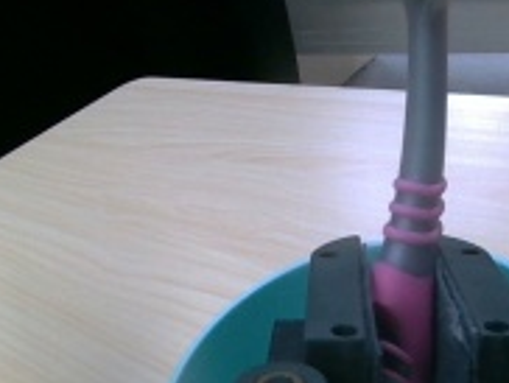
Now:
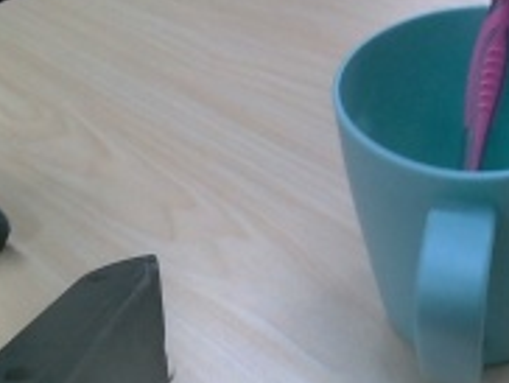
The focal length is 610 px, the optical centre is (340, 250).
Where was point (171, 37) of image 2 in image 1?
[61, 251]
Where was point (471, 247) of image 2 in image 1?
out of view
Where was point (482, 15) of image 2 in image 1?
[371, 255]
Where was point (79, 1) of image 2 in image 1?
out of view
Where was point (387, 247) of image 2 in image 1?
out of view
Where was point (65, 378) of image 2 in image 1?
on the gripper
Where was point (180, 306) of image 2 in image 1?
out of view
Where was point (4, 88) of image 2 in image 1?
out of view
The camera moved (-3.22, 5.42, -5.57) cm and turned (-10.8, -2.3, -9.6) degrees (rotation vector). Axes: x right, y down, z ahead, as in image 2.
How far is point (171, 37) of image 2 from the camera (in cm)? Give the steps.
In image 1: (61, 251)
Lens distortion: small
Without the rotation = (61, 251) rotated by (10.8, 2.3, 9.6) degrees = (97, 91)
Disparity in x = 97 − 171 = -74 px
Pixels from centre = 97 − 340 = -243 px
Depth = (focal length × move right − pixels from centre × move ahead) / disparity = (610 × (-3.22) − (-243) × (-5.57)) / (-74) = (-1964.2 − 1353.51) / (-74) = -3317.71 / (-74) = 44.8 cm
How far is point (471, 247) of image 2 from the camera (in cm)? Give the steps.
In image 1: out of view, so can't triangulate
Estimated depth ≈ 14.7 cm
